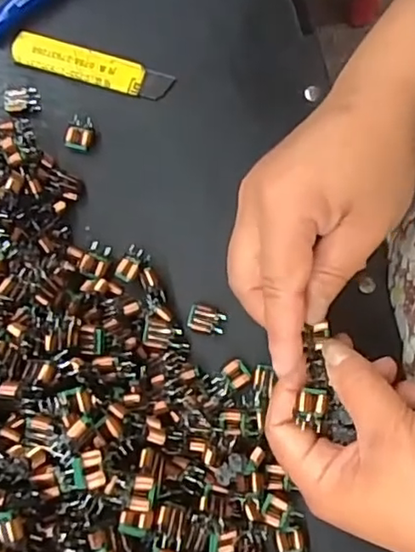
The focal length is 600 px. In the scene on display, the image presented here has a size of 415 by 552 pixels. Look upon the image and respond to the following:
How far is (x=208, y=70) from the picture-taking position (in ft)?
1.220

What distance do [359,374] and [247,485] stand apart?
8.8 cm

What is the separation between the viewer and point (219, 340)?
33.3cm

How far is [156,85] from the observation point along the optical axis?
1.209 ft

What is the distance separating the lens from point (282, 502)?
0.997 feet

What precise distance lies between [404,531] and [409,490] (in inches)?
0.78

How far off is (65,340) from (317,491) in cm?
13.5

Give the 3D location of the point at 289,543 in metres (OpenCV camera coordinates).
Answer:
(0.042, 0.137, 0.306)

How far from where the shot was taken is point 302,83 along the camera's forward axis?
0.370 m

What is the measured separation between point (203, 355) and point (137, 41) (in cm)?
19.6

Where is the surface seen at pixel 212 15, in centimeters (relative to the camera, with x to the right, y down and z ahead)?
(0.4, -16.6, 38.4)

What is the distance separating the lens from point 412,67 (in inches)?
10.35

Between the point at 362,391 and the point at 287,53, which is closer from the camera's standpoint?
the point at 362,391

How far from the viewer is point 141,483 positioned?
10.49 inches

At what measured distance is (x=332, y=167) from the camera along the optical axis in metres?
0.251

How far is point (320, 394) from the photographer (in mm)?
278

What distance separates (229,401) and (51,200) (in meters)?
0.149

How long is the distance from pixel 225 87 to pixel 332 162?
14.4 centimetres

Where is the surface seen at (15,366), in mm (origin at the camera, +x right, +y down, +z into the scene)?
(-87, 41, 278)

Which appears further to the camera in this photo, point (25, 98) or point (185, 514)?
point (25, 98)
